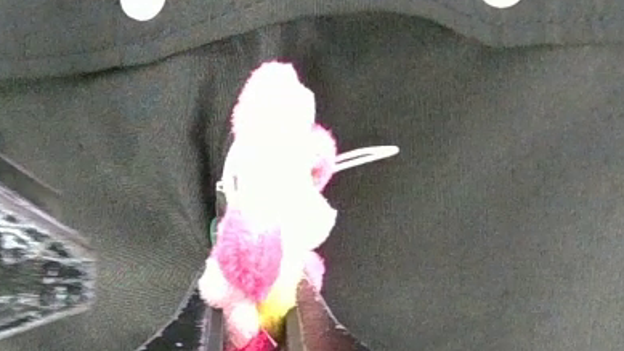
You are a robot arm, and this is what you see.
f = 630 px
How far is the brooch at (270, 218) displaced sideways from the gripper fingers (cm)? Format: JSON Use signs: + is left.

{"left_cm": -0.3}

